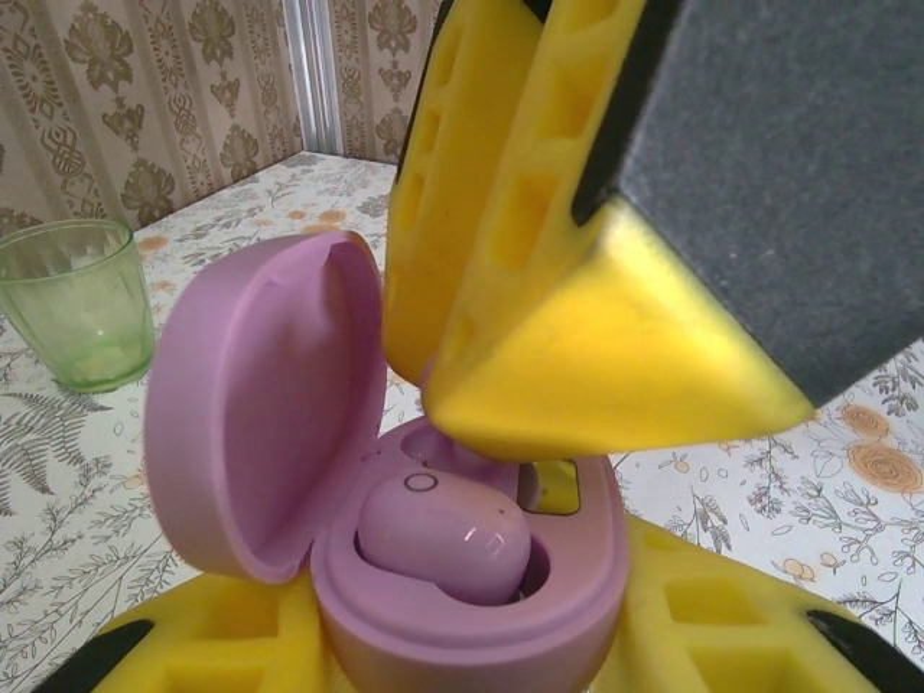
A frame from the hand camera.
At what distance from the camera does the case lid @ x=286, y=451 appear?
7.5 cm
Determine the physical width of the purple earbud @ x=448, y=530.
1.3 cm
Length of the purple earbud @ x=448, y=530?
2.0 cm
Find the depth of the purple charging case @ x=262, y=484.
6.8 cm
